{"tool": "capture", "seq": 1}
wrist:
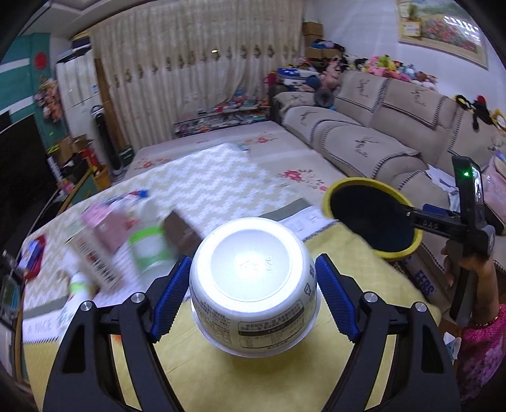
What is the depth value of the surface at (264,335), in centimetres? 8.1 centimetres
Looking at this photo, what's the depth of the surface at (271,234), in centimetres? 10.1 centimetres
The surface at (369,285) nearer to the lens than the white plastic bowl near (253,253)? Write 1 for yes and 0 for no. 0
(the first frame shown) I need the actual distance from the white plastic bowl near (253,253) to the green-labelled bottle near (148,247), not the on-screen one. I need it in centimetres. 14.3 centimetres
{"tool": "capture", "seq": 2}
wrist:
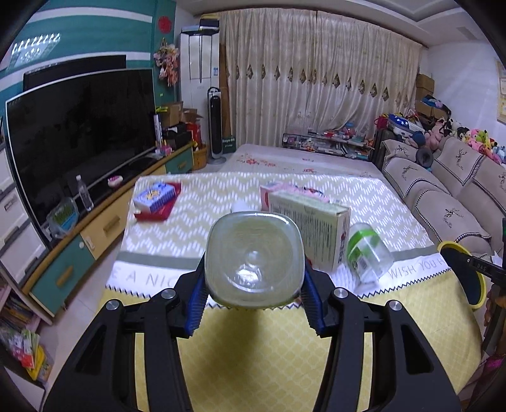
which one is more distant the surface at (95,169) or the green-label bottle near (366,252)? the surface at (95,169)
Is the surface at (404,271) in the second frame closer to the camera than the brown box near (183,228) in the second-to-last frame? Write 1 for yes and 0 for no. 0
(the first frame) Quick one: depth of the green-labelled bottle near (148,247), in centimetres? 18.4 centimetres
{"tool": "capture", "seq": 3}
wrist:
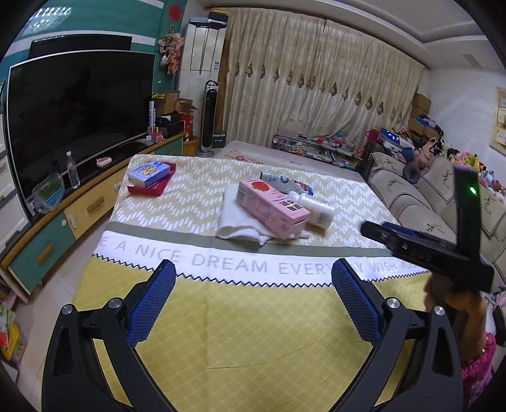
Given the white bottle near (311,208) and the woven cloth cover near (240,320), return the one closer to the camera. the woven cloth cover
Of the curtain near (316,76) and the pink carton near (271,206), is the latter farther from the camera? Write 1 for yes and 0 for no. 0
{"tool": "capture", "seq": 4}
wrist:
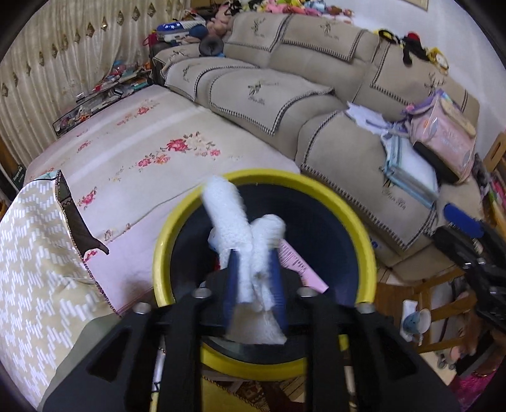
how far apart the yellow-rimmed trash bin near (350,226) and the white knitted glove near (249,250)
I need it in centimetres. 14.7 centimetres
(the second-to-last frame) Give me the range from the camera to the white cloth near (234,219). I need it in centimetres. 28.7 centimetres
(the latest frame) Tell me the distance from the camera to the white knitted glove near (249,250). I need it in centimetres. 12.1 centimetres
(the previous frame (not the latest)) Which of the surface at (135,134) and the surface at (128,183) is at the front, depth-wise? the surface at (128,183)
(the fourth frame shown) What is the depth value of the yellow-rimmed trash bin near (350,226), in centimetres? 20.7 centimetres
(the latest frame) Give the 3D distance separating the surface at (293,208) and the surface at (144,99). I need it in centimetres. 189.4 centimetres
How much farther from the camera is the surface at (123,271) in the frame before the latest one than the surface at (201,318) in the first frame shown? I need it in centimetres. 9.9 centimetres
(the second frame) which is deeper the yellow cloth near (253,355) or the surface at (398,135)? the surface at (398,135)
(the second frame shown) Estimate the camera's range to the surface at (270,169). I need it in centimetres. 183.0 centimetres
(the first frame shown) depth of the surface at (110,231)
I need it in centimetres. 21.6 centimetres
